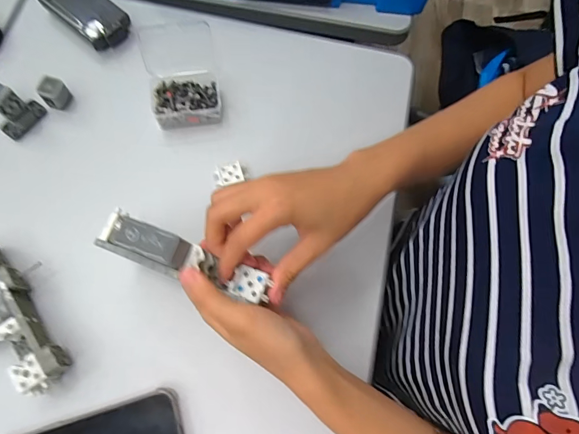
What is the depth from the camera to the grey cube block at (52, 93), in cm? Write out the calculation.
Edges: (41, 79), (68, 108)
Actual span across the line of sight ≈ 4.4 cm
Span in pixels = √((68 − 41)² + (108 − 79)²) = 40 px
Focal length ≈ 370 px
Depth = focal length × actual span ÷ span in pixels = 370 × 4.4 ÷ 40 = 40.7 cm
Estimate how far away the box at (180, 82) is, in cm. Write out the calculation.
Edges: (172, 22), (189, 126)
Actual span across the line of sight ≈ 12.0 cm
Span in pixels = √((189 − 172)² + (126 − 22)²) = 105 px
Depth = focal length × actual span ÷ span in pixels = 370 × 12.0 ÷ 105 = 42.3 cm
